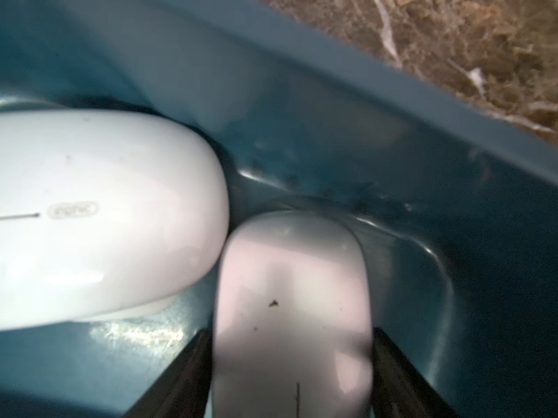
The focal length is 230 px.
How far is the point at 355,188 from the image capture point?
8.2 centimetres

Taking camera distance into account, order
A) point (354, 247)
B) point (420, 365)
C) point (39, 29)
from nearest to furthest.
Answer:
1. point (39, 29)
2. point (354, 247)
3. point (420, 365)

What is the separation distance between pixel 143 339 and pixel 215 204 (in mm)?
64

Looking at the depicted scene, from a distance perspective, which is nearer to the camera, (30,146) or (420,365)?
(30,146)

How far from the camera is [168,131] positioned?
7.6cm

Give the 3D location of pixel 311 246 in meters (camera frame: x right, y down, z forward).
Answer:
(0.012, 0.012, 0.082)

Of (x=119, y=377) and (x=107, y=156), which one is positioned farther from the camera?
(x=119, y=377)

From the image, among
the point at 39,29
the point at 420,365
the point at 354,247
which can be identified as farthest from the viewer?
the point at 420,365

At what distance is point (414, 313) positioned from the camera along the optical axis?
0.346 ft

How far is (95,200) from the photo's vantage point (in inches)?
2.55

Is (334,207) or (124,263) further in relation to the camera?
(334,207)

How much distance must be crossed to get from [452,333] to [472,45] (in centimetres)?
12.4

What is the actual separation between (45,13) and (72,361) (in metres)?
0.110

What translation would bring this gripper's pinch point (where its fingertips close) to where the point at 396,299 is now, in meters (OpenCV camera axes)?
(0.050, -0.012, 0.010)

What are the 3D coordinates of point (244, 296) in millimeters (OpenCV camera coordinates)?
(-11, 27, 79)

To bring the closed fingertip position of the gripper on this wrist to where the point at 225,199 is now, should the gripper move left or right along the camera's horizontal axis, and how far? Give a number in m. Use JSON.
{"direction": "left", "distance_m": 0.023}

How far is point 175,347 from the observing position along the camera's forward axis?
98 mm

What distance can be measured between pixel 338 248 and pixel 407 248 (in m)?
0.041

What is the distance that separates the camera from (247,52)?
3.5 cm

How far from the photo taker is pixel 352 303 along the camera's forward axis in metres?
0.079

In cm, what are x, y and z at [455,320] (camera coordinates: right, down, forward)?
(8.0, 4.7, 10.3)

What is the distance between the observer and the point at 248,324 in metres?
0.078

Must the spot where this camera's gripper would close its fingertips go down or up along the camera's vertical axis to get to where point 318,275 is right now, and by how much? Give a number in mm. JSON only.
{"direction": "up", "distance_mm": 30}

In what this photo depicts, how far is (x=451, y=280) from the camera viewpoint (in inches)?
4.03

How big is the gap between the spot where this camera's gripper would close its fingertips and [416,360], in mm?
63

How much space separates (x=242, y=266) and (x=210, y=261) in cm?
1.1

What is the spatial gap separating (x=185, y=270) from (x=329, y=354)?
0.053 metres
